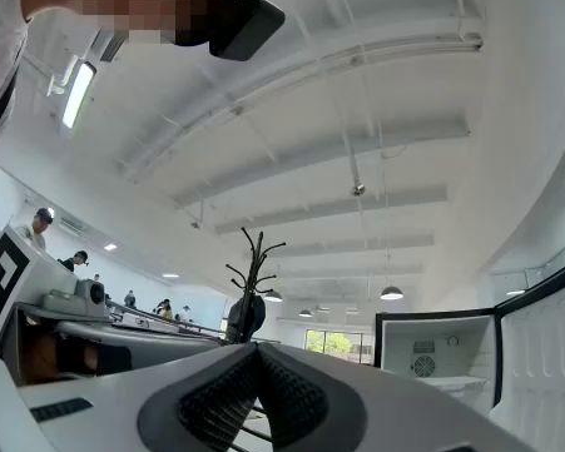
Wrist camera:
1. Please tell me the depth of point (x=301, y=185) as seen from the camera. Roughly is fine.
about 393 cm
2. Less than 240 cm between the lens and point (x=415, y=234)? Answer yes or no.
no
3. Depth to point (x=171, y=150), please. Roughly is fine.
about 322 cm
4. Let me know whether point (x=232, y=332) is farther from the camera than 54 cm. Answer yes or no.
yes
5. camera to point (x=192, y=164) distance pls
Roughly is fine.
about 370 cm
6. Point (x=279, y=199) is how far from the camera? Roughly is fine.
about 434 cm
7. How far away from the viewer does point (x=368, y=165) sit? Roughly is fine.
about 328 cm
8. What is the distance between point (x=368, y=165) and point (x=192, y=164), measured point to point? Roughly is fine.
about 350 cm
